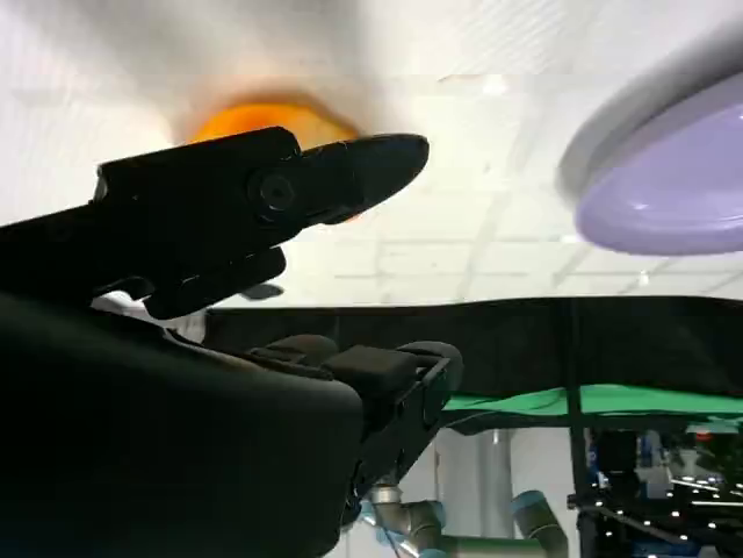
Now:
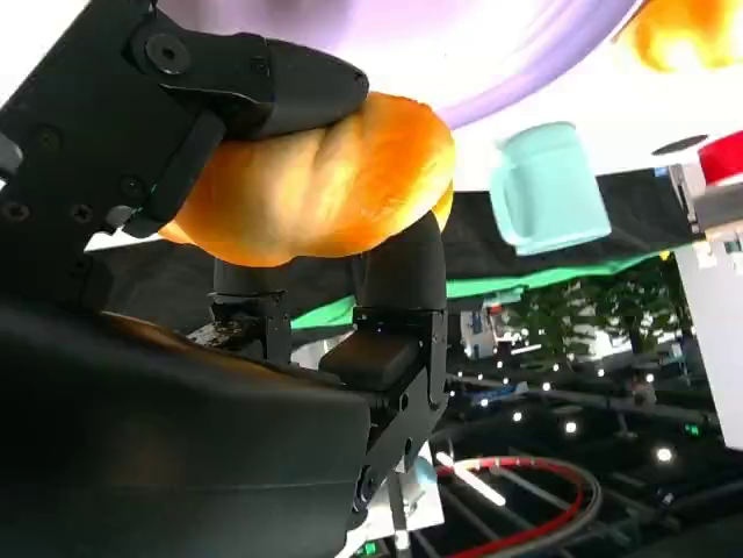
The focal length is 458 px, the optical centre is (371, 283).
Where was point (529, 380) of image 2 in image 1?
[719, 546]
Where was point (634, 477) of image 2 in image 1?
out of view
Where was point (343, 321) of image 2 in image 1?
[544, 412]
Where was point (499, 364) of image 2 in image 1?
[675, 513]
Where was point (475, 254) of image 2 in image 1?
[699, 367]
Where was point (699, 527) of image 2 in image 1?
out of view
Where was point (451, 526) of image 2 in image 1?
out of view
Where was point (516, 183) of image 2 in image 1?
out of view
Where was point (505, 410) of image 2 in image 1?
out of view
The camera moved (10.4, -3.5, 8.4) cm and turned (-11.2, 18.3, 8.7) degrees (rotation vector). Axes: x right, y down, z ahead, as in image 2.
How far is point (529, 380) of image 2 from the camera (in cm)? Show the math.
In image 1: (719, 546)
Lens distortion: small
Corrected for the turn = (719, 546) rotated by (11.2, -18.3, -8.7) degrees = (534, 374)
Shift in y = 374 - 380 = -6 px, too small to triangulate
Depth ~ 533.1 cm
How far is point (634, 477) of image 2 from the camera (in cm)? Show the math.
In image 1: out of view, so can't triangulate
Depth ~ 461.2 cm
